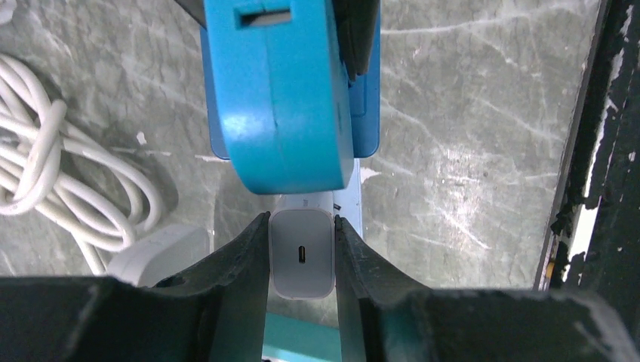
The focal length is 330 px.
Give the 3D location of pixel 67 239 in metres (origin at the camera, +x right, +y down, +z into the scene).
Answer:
(-0.180, 0.040, 0.230)

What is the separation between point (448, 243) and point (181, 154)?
177 millimetres

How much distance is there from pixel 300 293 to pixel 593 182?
0.176 metres

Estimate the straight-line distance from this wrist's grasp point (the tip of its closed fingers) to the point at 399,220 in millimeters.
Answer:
76

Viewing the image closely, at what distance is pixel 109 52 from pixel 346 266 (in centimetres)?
20.4

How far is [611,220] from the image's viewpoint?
18.5 cm

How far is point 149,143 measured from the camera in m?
0.209

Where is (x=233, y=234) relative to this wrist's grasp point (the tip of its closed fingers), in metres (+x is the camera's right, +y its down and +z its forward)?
(-0.050, 0.016, 0.065)

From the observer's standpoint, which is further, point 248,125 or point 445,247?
point 445,247

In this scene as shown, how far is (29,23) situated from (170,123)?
107 mm

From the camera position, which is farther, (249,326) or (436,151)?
(436,151)

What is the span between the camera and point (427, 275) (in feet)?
0.675

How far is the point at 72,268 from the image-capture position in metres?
0.235

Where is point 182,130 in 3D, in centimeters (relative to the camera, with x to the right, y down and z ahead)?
(-8.6, -3.3, 20.4)

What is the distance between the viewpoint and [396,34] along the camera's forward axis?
0.179 metres

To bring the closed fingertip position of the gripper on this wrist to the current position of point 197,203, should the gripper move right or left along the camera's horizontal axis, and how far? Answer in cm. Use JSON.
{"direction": "left", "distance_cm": 7.4}

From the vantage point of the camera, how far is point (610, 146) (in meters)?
0.178

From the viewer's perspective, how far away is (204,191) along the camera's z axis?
0.692 feet

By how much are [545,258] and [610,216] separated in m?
0.041

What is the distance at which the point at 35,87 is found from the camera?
7.52 inches

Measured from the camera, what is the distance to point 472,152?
0.615 feet

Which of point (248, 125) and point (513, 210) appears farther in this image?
point (513, 210)

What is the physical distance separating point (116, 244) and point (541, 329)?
0.735 feet

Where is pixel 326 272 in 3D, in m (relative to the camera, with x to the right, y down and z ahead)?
(0.003, 0.037, 0.136)

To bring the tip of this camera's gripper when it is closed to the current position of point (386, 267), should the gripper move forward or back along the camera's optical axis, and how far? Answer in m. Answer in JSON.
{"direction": "back", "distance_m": 0.061}

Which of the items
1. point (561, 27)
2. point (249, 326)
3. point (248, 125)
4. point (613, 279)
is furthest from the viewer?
point (613, 279)

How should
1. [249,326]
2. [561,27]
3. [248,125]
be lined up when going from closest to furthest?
[248,125]
[249,326]
[561,27]
